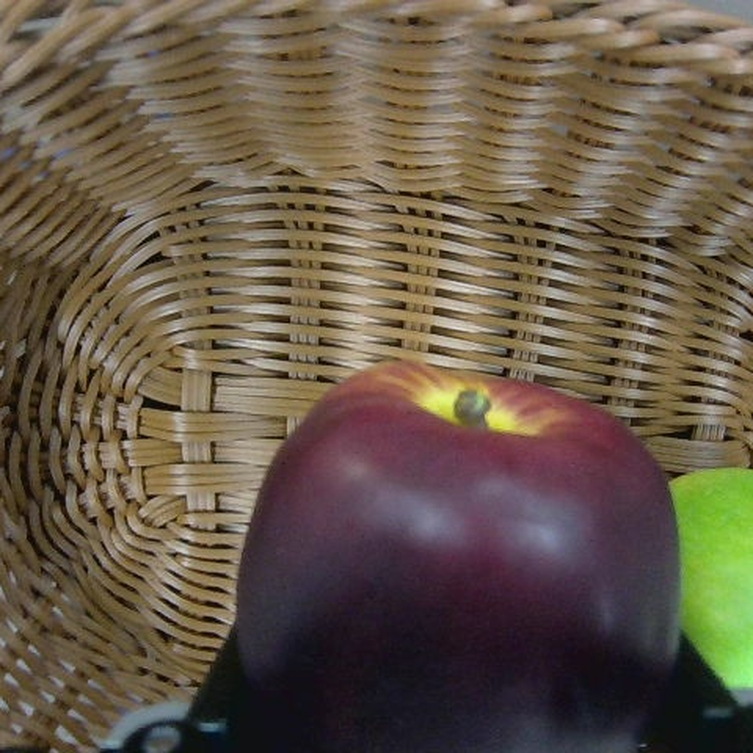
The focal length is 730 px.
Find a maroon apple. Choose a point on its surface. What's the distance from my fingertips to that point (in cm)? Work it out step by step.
Where the fingertips would meet: at (447, 644), depth: about 16.0 cm
Maroon apple: at (460, 581), depth: about 11.5 cm
Forward = object depth - fingertip depth = 11.5 - 16.0 = -4.5 cm
Right of the fingertips: about -0.1 cm
Down from the fingertips: about -2.7 cm
Total distance = sqrt(forward^2 + right^2 + down^2) = sqrt((-4.5)^2 + (-0.1)^2 + (-2.7)^2) = 5.2 cm
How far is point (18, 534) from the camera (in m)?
0.218
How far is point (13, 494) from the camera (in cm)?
21.8
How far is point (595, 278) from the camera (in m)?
0.226
